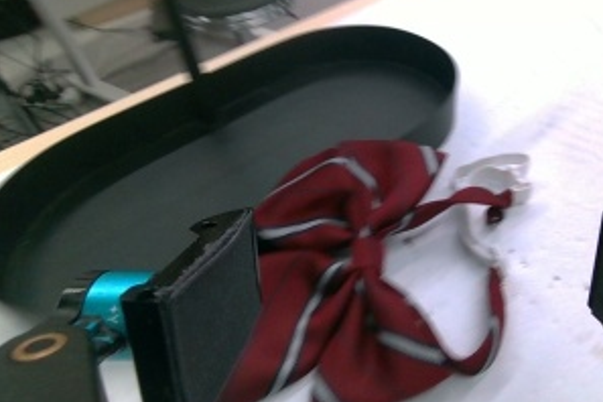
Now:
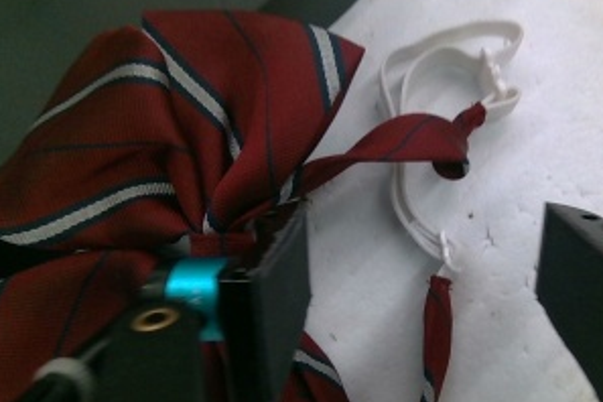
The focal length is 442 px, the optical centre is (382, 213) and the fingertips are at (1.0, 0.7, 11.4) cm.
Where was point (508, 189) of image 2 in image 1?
[532, 238]
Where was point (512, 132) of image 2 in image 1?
[531, 211]
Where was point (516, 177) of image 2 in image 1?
[536, 232]
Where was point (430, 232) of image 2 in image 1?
[487, 246]
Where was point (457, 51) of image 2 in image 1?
[495, 169]
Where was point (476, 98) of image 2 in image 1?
[506, 187]
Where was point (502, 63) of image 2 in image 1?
[520, 172]
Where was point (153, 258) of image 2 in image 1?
[326, 259]
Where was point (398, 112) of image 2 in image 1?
[465, 187]
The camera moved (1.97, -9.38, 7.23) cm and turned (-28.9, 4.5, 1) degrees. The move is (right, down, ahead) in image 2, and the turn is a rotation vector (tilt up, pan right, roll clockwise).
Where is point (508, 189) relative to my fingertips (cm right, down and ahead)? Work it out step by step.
Same point in image 1: (532, 238)
Lens distortion: small
With the camera's turn undone = (532, 238) rotated by (28.9, -4.5, -1) degrees = (506, 0)
Parallax in y = 0 − 189 = -189 px
Pixels from centre = 0 − 213 = -213 px
Depth = (focal length × move down − pixels from centre × move ahead) ÷ parallax = (442 × (-9.38) − (-213) × 7.23) ÷ (-189) = (-4145.96 − (-1539.99)) ÷ (-189) = -2605.97 ÷ (-189) = 13.8 cm
Right of the camera = (x − centre x) × depth ÷ focal length = (508 − 382) × 13.8 ÷ 442 = 3.9 cm
Down from the camera = (y − centre y) × depth ÷ focal length = (189 − 213) × 13.8 ÷ 442 = -0.7 cm
Offset = (right, down, depth) − fingertips = (3.9, -0.7, 13.8) − (1.0, 0.7, 11.4) = (2.9, -1.4, 2.4) cm
Would closing now pinch that exact spot? no
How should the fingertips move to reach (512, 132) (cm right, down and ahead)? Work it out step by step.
Same point in image 1: (531, 211)
Lens distortion: small
With the camera's turn undone = (531, 211) rotated by (28.9, -4.5, -1) degrees = (509, -33)
Parallax in y = -33 − 132 = -165 px
Pixels from centre = -33 − 213 = -246 px
Depth = (focal length × move down − pixels from centre × move ahead) ÷ parallax = (442 × (-9.38) − (-246) × 7.23) ÷ (-165) = (-4145.96 − (-1778.58)) ÷ (-165) = -2367.38 ÷ (-165) = 14.3 cm
Right of the camera = (x − centre x) × depth ÷ focal length = (512 − 382) × 14.3 ÷ 442 = 4.2 cm
Down from the camera = (y − centre y) × depth ÷ focal length = (132 − 213) × 14.3 ÷ 442 = -2.6 cm
Offset = (right, down, depth) − fingertips = (4.2, -2.6, 14.3) − (1.0, 0.7, 11.4) = (3.2, -3.3, 2.9) cm
Would closing now pinch that exact spot? no
